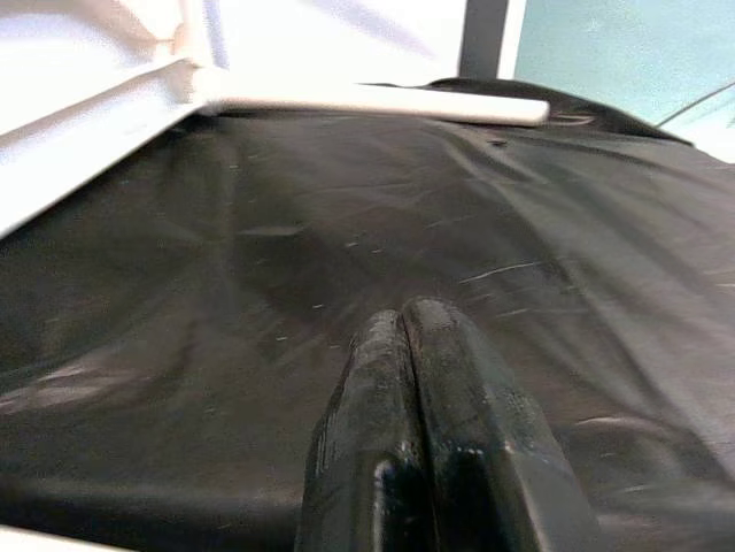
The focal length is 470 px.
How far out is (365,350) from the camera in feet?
0.25

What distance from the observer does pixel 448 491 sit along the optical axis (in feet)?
0.19

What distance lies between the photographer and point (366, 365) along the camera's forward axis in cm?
7.1

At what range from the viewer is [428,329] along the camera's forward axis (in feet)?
0.25

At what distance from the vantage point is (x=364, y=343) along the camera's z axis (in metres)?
0.08

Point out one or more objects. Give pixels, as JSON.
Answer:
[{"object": "black plastic sheet", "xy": [345, 229]}]

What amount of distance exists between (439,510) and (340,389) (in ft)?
0.07

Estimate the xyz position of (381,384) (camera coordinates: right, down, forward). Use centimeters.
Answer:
(0.2, 1.6, 6.7)

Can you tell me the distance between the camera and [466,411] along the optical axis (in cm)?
6.1

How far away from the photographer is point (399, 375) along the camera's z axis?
0.228 ft

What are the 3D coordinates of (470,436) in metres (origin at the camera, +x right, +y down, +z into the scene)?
(0.013, 0.021, 0.058)

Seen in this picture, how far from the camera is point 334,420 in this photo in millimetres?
64
